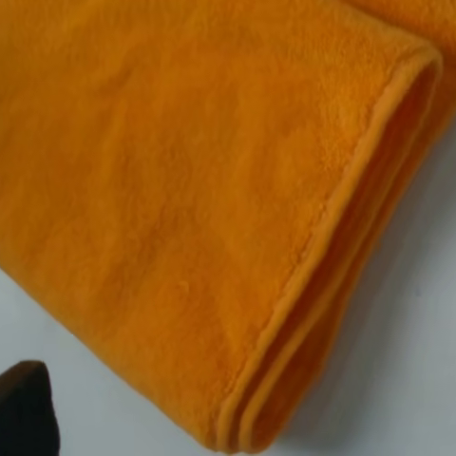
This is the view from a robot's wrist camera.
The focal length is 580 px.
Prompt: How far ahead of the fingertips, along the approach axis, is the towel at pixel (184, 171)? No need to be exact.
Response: Roughly 11 cm ahead of the tips.

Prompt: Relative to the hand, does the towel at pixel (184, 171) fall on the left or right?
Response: Left, as far as I can tell.

